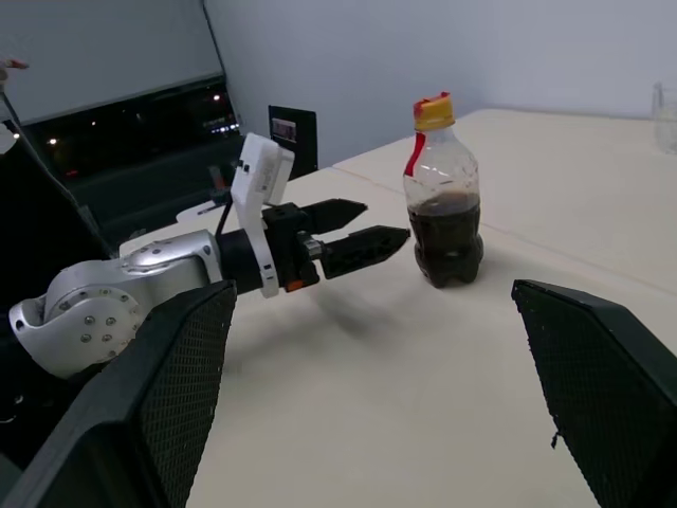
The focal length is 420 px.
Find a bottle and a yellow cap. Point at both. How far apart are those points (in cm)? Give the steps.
Bottle: pixel (440, 171), depth ~ 33.0 cm
Yellow cap: pixel (434, 113), depth ~ 31.8 cm
Gap in the image plane ~ 4.3 cm
Depth gap = 33.0 - 31.8 = 1.2 cm
Distance = sqrt(gap in the image plane**2 + depth gap**2) = sqrt(4.3**2 + 1.2**2) = 4.5 cm
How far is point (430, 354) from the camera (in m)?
0.313
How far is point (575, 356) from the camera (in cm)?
7.7
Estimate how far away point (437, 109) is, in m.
0.317
